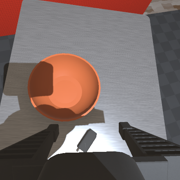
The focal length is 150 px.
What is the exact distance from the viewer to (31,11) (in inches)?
12.82

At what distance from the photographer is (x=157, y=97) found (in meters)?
0.313

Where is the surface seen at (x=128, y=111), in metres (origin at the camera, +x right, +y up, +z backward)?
(0.076, -0.042, -0.293)

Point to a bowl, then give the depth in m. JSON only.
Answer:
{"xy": [63, 87], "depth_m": 0.281}

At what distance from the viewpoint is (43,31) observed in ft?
1.033

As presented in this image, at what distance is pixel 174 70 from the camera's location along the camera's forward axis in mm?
342

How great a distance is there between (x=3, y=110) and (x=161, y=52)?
35.9 cm

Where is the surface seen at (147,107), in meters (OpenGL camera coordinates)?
(0.116, -0.035, -0.302)

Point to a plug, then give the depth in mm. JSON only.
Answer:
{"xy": [86, 141], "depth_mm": 254}

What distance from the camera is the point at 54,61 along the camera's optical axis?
0.876 feet

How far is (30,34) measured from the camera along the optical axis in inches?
12.15

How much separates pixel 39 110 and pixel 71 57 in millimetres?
109

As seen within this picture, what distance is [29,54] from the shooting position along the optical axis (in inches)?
11.57

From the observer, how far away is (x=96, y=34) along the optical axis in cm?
33.6
